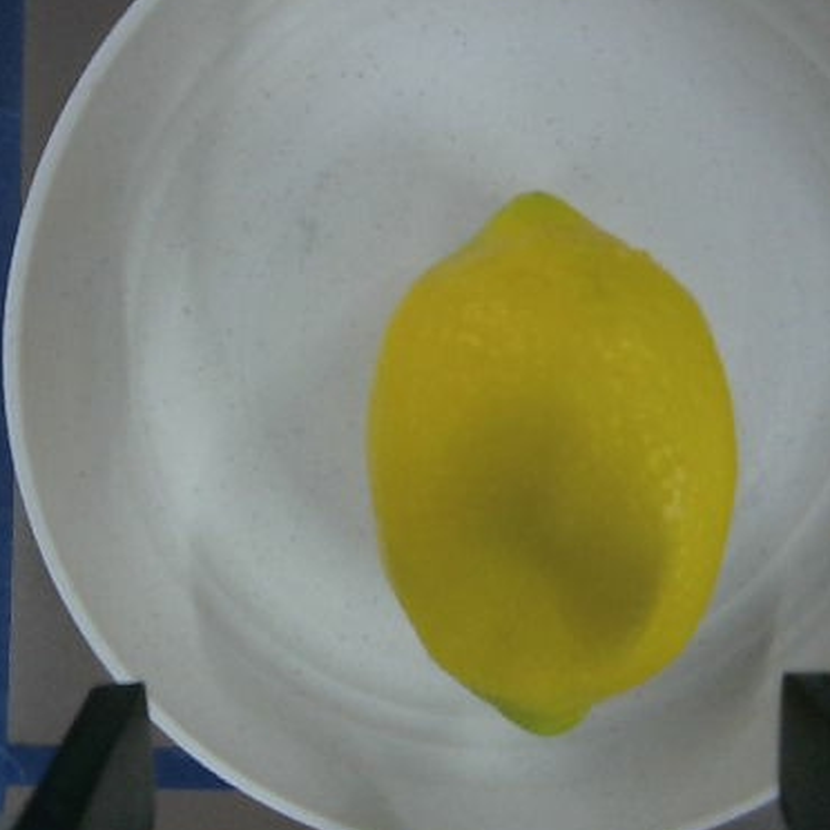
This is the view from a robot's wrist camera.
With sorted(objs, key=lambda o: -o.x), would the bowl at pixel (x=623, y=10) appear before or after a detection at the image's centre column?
before

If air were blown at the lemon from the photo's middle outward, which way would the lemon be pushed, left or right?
right

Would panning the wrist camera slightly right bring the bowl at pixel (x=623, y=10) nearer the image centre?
yes

